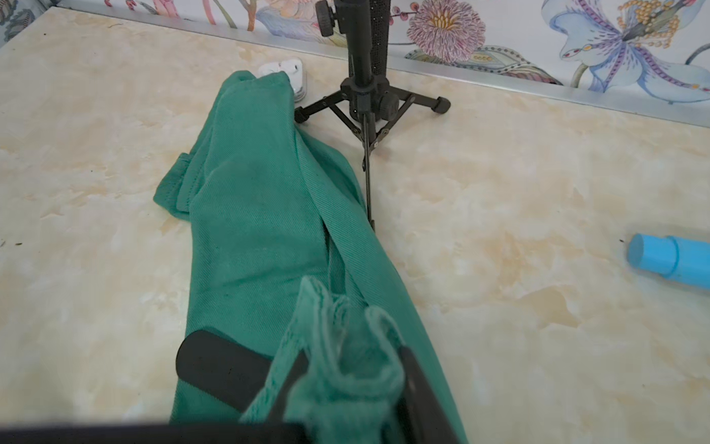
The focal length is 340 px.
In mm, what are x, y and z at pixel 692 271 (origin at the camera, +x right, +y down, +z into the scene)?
(242, 32, 251)

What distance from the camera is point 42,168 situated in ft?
1.283

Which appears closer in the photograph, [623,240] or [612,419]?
[612,419]

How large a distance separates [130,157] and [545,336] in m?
0.441

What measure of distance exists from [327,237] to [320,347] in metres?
0.191

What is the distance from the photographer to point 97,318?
309 mm

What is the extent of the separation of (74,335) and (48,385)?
35 mm

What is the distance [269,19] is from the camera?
456 millimetres

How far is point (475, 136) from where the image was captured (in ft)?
1.140

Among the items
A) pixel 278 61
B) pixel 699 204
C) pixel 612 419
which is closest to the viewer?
pixel 612 419

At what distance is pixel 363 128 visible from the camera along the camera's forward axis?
28.6 centimetres

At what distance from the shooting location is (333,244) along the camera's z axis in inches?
10.89

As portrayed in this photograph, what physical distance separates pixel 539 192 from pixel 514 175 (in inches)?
1.02

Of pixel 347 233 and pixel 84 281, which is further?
pixel 84 281

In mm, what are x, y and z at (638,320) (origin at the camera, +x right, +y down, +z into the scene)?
(210, 66, 264)

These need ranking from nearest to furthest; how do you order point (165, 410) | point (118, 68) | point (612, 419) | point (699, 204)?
point (612, 419) < point (165, 410) < point (699, 204) < point (118, 68)

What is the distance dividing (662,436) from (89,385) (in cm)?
41.0

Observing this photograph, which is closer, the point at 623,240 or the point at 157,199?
the point at 623,240

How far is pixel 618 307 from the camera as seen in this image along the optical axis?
0.882ft

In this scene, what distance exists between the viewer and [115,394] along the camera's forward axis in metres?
0.282

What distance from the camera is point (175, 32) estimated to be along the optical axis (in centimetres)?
47.7

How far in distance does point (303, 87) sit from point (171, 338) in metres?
0.272

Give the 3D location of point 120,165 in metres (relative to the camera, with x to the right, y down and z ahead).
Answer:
(-0.265, -0.061, 0.380)
